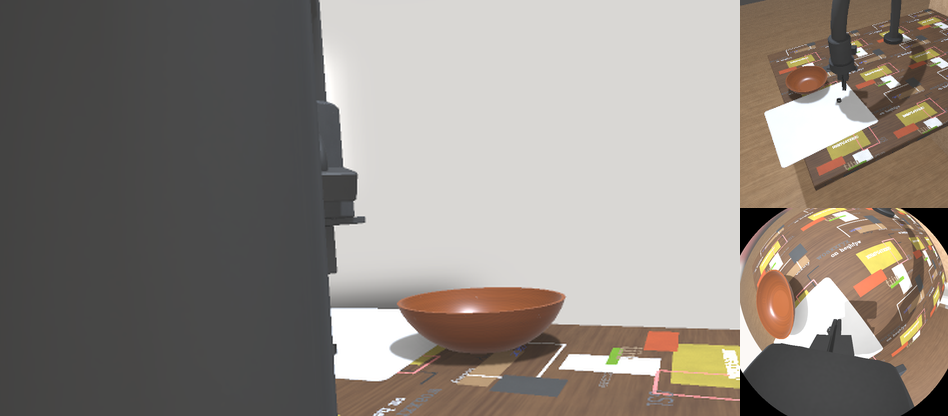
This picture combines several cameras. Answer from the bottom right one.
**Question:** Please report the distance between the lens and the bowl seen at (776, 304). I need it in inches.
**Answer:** Roughly 5.2 inches

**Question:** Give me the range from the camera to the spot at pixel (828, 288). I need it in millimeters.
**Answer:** Roughly 132 millimeters

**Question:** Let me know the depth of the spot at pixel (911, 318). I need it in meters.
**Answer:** Roughly 0.150 meters

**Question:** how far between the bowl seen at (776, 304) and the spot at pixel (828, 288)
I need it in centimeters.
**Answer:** Roughly 14.8 centimeters

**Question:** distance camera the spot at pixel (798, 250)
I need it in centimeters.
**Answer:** Roughly 10.5 centimeters

